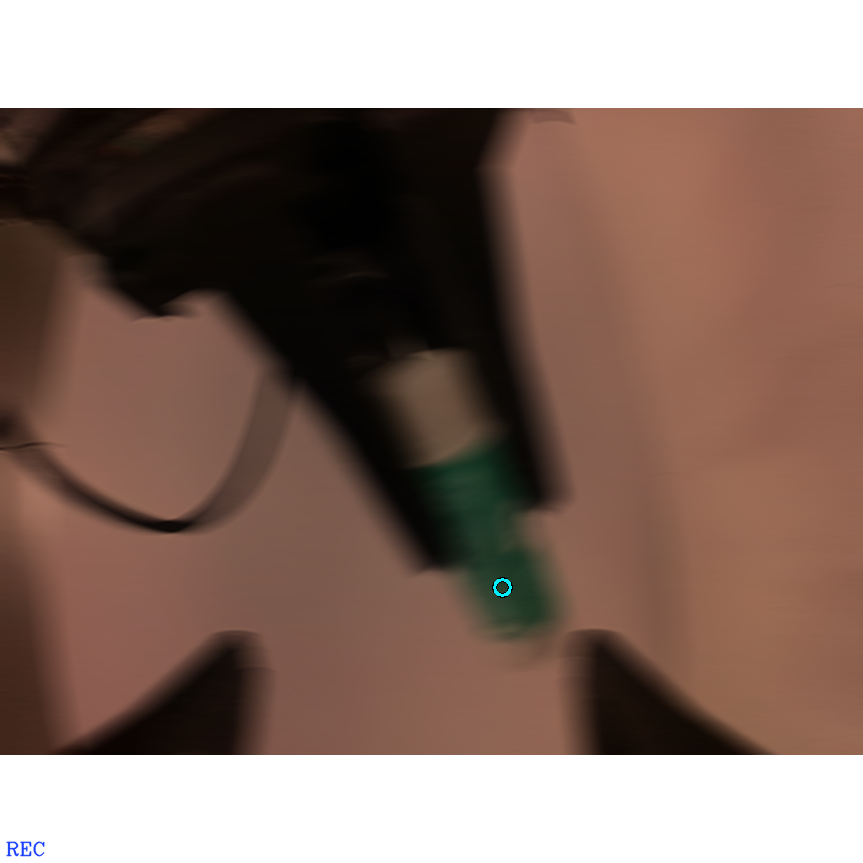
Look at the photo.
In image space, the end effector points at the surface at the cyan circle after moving up.
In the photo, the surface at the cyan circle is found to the right of the gripper.
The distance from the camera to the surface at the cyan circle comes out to 84mm.
